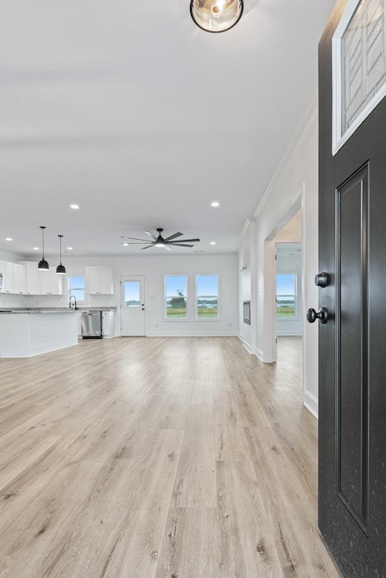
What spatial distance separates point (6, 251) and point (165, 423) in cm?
956

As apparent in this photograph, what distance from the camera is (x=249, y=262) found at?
6976 mm

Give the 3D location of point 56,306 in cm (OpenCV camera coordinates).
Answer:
(-436, 59, 1073)

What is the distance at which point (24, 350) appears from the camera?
6.34 m

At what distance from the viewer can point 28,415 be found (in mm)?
2832

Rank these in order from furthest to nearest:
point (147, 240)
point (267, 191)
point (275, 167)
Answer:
1. point (147, 240)
2. point (267, 191)
3. point (275, 167)

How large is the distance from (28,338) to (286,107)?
5825 millimetres

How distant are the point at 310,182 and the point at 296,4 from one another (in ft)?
4.38

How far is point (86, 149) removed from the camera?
12.1 feet

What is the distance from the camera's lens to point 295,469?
1.76 meters

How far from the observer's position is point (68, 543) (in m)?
1.22

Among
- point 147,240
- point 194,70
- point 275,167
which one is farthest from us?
point 147,240

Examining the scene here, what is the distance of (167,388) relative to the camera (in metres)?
3.72

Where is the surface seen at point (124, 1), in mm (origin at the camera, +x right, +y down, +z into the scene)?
(-363, -1541, 1904)

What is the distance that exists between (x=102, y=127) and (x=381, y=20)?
279 centimetres

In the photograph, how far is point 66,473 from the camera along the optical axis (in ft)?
5.82

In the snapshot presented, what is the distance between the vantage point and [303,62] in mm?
2348

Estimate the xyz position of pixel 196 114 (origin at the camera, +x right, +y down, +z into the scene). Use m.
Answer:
(0.03, -1.52, 3.02)

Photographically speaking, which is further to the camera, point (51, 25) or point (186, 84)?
point (186, 84)

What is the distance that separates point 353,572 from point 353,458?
35 cm

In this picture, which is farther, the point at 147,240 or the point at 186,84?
the point at 147,240

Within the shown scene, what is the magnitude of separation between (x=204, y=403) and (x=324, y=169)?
7.93 feet

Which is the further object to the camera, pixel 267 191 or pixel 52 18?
pixel 267 191
